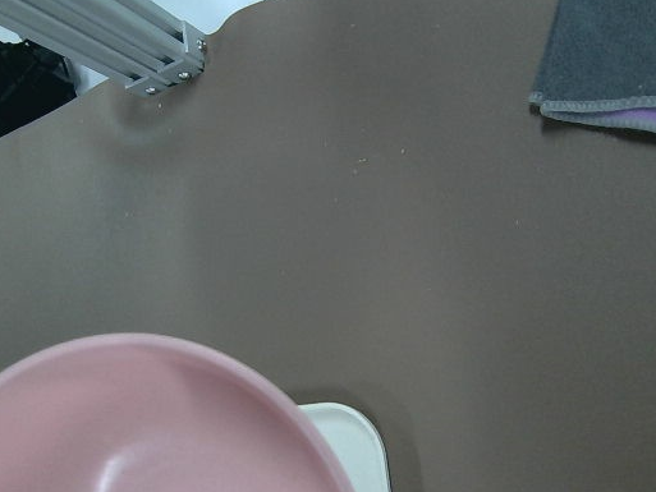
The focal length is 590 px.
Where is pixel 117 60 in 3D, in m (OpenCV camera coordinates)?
(-0.149, -0.131, 0.421)

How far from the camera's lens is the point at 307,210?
40.2cm

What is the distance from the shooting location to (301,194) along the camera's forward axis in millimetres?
405

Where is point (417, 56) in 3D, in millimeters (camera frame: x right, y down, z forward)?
(56, -119, 378)

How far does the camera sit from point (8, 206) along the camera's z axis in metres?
0.553

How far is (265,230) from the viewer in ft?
1.364

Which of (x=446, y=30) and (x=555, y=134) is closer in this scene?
(x=555, y=134)

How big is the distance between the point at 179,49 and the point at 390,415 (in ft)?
0.965

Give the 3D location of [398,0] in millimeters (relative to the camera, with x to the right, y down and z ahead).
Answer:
(45, -159, 389)

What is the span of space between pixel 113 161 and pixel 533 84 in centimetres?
33.4

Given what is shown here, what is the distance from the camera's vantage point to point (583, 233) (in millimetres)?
320

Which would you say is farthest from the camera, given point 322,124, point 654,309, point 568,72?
point 322,124

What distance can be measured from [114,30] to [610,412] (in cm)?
37.8

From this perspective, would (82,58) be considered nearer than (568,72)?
No

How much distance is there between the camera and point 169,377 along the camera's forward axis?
18.8 cm

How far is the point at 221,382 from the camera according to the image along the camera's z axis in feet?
0.614

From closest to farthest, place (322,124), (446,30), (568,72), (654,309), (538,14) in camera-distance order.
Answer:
(654,309), (568,72), (538,14), (446,30), (322,124)

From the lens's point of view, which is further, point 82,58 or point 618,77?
point 82,58

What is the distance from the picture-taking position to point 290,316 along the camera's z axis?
0.397 metres

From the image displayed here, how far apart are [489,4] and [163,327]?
316 mm

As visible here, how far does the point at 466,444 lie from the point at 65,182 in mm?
398

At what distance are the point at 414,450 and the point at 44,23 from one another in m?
0.346

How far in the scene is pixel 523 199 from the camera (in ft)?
1.106
